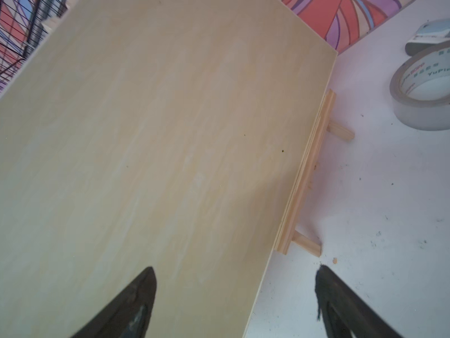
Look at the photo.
### what's the in-plane offset to the large board at (142, 139) from the tool tip's line
Measure in millimetres.
left by 97 mm; up by 28 mm

### Report the distance the wooden strip at (320, 127) lies ahead of the fingertips along the gripper's heading. Measure in millimetres.
208 mm

### What planar move lines the claw up with the wooden strip at (320, 127), no forward motion? Measure in millimetres.
right by 118 mm; up by 16 mm

### quick check: the tape roll at (446, 86) left or right of the tool tip
right

### How far ahead, along the approach direction, is the large board at (142, 139) from the gripper fingers? Measure in millimetres.
119 mm

### Would the gripper still be short of the tape roll at (446, 86) after advancing 100 mm in the direction it points? Yes or no?
yes

